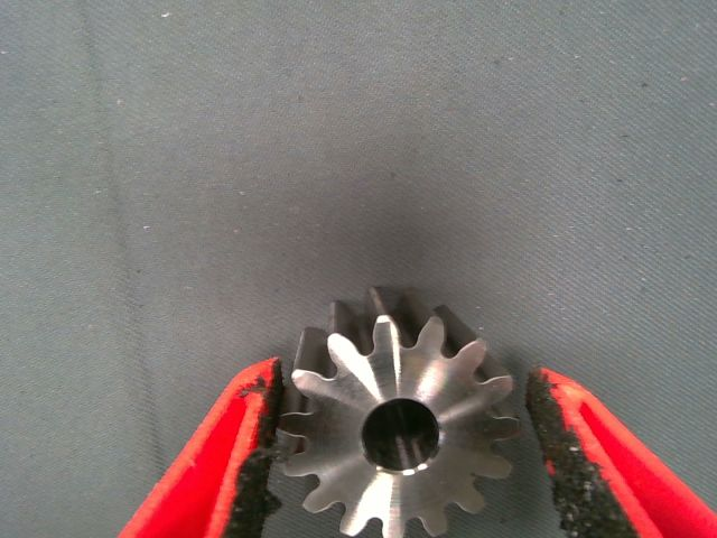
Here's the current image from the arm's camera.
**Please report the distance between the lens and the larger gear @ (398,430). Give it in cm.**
8.6

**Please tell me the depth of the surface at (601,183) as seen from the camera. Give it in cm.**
11.4

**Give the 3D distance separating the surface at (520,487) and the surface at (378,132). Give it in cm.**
10.7

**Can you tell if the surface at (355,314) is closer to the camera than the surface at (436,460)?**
no

